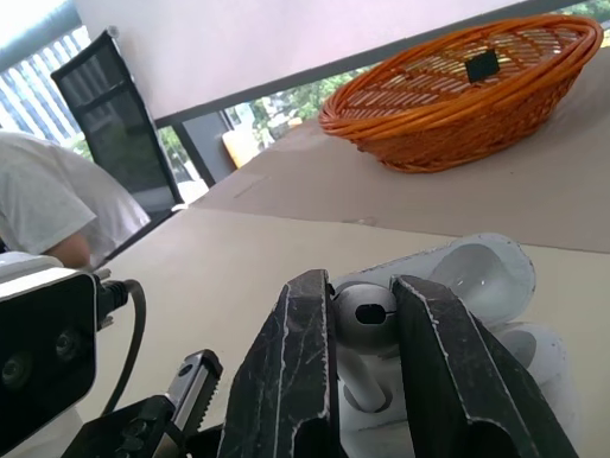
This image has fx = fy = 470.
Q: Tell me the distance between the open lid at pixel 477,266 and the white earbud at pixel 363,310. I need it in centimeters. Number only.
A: 3
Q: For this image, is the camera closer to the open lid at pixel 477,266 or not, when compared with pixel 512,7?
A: yes
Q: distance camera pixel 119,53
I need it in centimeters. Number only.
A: 115
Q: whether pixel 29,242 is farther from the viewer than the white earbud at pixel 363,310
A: yes
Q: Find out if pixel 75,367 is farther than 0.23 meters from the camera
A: no
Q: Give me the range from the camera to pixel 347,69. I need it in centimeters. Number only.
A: 90
